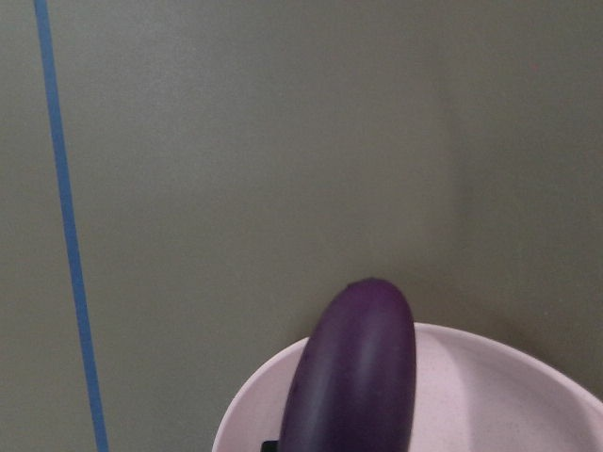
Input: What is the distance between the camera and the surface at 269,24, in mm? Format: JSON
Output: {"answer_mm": 220}
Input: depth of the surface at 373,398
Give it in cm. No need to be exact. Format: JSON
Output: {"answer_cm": 12}
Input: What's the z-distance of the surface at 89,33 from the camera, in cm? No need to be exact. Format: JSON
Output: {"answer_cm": 26}
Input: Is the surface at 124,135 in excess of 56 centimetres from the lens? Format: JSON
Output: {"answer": false}
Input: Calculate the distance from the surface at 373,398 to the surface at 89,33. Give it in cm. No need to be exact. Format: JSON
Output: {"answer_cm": 26}
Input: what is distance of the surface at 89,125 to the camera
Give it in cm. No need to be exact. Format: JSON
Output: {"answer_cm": 27}
